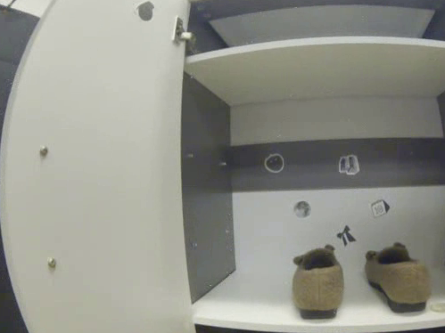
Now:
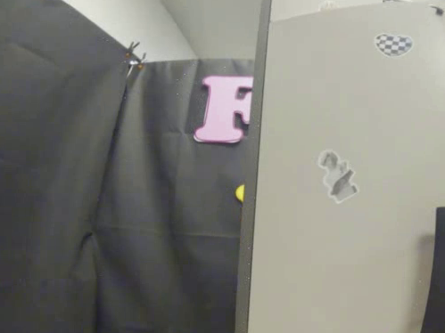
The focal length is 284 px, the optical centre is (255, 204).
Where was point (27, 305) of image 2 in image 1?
hidden
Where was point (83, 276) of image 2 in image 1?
hidden
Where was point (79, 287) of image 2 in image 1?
hidden
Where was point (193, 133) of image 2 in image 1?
hidden
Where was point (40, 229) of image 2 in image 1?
hidden
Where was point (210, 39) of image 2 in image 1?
hidden
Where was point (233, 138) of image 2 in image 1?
hidden
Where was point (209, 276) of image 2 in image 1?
hidden
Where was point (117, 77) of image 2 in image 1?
hidden
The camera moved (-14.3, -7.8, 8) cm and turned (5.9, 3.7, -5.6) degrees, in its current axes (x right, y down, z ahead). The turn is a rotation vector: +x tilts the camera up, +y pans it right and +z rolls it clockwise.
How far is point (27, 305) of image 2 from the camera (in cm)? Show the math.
Same point in image 1: hidden, so can't triangulate
Depth by eye ≈ 60.8 cm
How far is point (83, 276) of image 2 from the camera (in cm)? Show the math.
Same point in image 1: hidden, so can't triangulate
Depth by eye ≈ 84.7 cm
